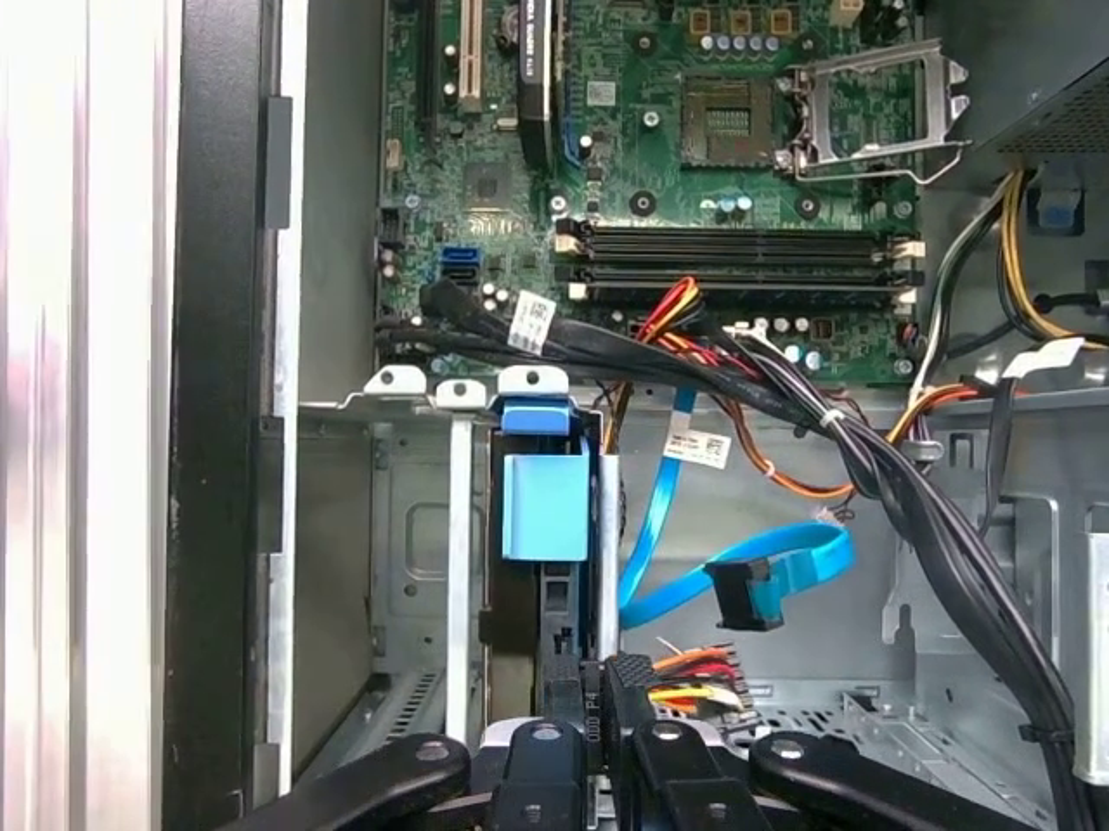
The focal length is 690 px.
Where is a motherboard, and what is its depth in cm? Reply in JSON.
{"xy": [586, 154], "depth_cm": 31.0}
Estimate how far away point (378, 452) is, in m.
0.33
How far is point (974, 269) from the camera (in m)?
0.32
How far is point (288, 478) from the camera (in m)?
0.16
